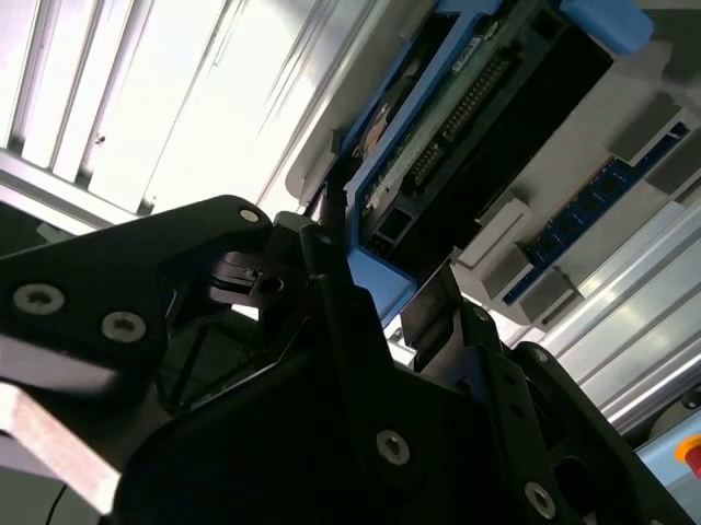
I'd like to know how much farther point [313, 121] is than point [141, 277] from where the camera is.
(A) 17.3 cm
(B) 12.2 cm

(A) 17.3 cm

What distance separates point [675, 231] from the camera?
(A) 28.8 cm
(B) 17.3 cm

(A) 28.8 cm

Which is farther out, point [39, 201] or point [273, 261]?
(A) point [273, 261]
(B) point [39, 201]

(B) point [39, 201]

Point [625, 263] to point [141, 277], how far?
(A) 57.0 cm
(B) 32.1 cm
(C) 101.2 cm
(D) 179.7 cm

(B) 32.1 cm

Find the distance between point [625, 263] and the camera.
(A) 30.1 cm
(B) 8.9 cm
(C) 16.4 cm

(A) 30.1 cm

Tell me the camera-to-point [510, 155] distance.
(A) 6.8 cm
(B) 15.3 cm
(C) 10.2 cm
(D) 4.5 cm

(C) 10.2 cm

